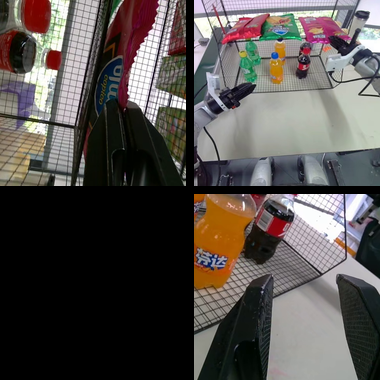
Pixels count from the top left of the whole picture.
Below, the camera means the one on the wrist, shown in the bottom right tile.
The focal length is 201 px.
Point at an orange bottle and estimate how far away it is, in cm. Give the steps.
Pixel: (217, 241)
Endpoints: (200, 218), (244, 235)
Size in pixels = √((244 - 200)² + (235 - 218)²) = 47 px
True size ≈ 5.3 cm
Distance = focal length × true size / size in pixels = 201 × 5.3 / 47 = 22.7 cm
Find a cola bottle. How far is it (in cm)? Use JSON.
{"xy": [272, 226], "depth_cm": 33.2}
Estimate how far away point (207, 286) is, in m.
0.258
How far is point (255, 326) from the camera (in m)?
0.062
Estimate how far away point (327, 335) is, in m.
0.315
